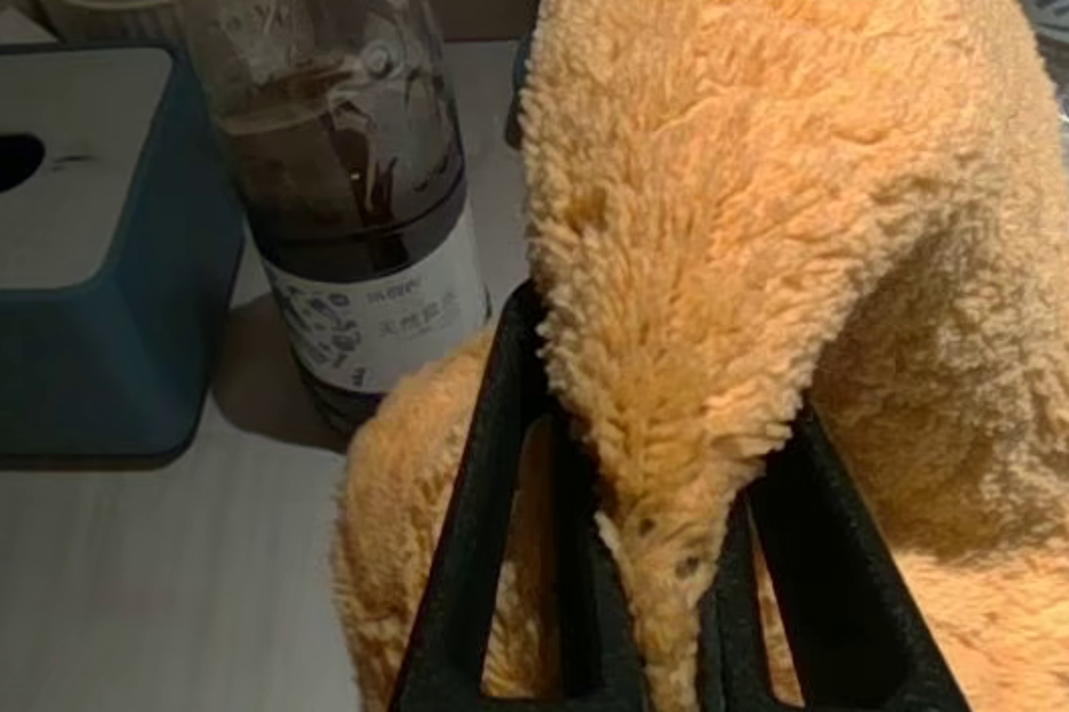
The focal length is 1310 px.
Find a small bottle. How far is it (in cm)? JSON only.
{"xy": [315, 51], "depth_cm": 29.8}
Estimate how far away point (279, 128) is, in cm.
31.3
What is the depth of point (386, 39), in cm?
30.8
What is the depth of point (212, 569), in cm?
40.9
